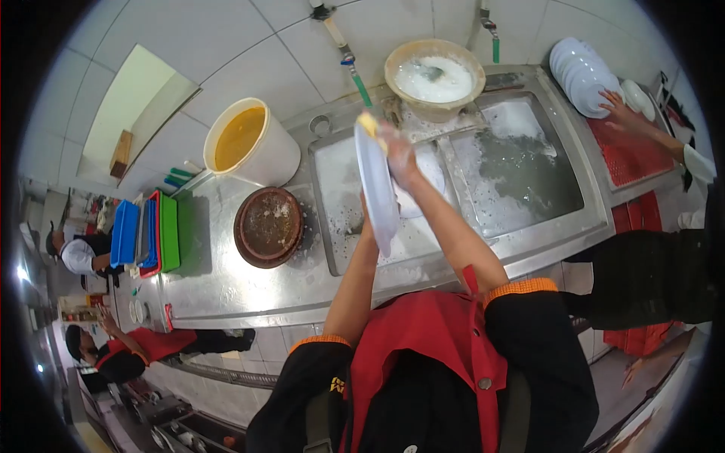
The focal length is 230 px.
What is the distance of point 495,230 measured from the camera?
0.645m

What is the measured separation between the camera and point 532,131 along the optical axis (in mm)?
628

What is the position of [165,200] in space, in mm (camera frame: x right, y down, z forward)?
(-973, -168, 790)

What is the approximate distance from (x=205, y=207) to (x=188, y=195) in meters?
0.174

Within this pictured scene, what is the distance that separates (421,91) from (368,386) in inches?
25.21

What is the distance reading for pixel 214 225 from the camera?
80.4 centimetres

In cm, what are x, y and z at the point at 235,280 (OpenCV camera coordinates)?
(-49.8, 16.9, 75.9)

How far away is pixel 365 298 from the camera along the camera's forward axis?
1.464ft

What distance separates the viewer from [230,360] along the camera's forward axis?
1.695 m

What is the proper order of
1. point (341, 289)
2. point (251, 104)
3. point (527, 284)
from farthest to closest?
point (251, 104) > point (341, 289) > point (527, 284)

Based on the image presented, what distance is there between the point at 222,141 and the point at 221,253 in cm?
44.2

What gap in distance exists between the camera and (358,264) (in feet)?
1.462

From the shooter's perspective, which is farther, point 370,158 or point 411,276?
point 411,276

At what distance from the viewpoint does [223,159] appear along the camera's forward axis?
0.552 meters

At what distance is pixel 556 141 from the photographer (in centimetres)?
58.0

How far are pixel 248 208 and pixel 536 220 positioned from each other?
925mm

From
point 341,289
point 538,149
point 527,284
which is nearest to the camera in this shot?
point 527,284

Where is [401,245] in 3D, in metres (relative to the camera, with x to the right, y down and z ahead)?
(0.101, 0.031, 0.693)

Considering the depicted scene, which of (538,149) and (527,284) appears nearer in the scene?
(527,284)

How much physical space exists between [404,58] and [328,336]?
0.712m

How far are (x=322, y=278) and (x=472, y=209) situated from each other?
18.68 inches

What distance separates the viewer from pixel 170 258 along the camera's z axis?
2.538 feet

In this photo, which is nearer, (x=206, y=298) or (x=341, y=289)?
(x=341, y=289)
